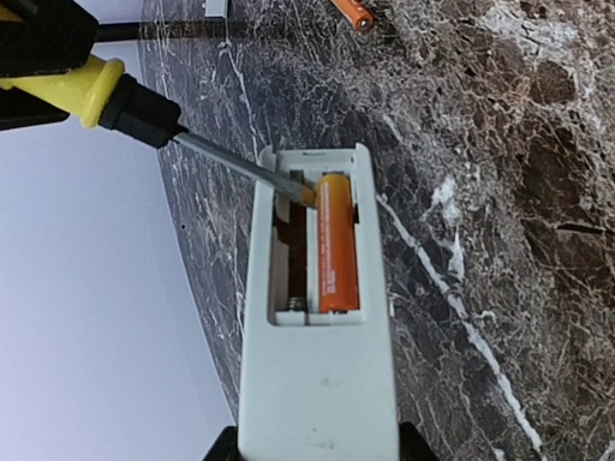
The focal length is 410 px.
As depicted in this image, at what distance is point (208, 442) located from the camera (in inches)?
22.15

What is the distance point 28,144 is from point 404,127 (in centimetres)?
70.0

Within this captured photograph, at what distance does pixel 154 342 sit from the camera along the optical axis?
0.589 m

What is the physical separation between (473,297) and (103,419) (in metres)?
0.571

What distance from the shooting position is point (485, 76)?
0.137 m

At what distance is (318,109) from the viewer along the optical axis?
0.774ft

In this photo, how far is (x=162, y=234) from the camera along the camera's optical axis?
657 millimetres

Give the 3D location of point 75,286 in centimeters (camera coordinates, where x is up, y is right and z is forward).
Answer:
(-8.8, -36.2, 56.9)

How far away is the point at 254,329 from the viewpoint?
3.72 inches

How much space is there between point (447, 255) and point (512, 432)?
8.6cm

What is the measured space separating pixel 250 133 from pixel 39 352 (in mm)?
480

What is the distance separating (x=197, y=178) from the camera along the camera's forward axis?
47.6 centimetres

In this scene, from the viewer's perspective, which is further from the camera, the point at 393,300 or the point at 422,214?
the point at 393,300

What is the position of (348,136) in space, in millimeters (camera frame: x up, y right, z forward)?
(50, 22, 216)

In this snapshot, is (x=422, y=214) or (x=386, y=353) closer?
(x=386, y=353)

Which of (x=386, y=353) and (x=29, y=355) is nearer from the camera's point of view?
(x=386, y=353)

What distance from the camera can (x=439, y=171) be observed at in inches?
6.59

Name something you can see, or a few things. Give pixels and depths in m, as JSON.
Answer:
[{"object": "white remote control", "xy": [318, 409], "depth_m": 0.083}]
